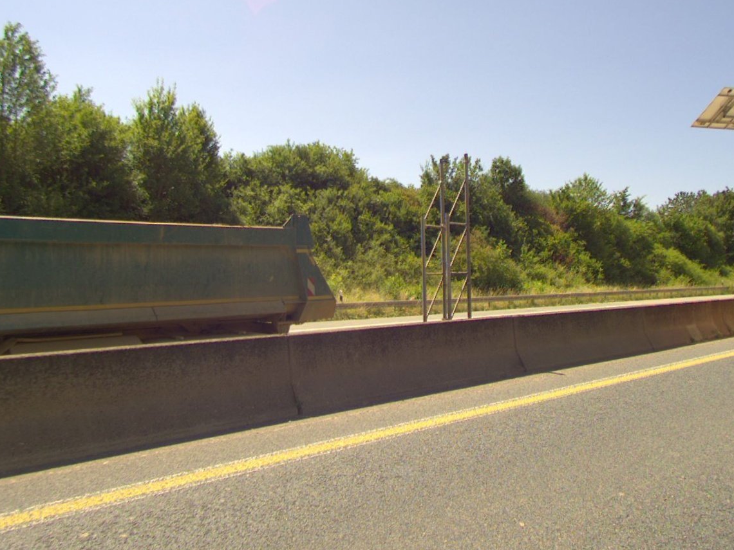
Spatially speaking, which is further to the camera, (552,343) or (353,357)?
(552,343)

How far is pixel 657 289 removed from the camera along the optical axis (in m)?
52.7

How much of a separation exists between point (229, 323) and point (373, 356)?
11.6ft

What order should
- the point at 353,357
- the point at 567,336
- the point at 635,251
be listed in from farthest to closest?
the point at 635,251 > the point at 567,336 > the point at 353,357

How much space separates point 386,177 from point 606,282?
21.6 m

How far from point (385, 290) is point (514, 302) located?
878cm

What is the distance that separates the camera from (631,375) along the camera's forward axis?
8.84 meters

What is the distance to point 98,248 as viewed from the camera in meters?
7.92

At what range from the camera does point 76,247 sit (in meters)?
7.73

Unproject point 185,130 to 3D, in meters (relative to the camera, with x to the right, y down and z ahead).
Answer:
(-10.64, -8.18, 36.94)

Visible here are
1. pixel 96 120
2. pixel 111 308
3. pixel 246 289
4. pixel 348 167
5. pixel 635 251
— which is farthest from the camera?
pixel 635 251

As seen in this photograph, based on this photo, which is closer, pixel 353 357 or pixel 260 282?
pixel 353 357

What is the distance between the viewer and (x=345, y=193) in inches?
1726

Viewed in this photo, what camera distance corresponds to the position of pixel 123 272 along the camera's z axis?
319 inches

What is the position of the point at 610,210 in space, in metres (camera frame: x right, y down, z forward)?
(23.96, -6.14, 63.58)

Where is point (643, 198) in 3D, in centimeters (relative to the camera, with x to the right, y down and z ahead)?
(3010, -804, 7048)

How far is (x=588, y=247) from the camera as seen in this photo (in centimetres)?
5667

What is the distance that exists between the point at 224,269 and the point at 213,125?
3150 cm

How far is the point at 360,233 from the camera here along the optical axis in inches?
1677

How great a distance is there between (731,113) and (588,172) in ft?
148

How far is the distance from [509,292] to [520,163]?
56.6ft

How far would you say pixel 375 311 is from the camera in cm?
3174

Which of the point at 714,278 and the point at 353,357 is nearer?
the point at 353,357
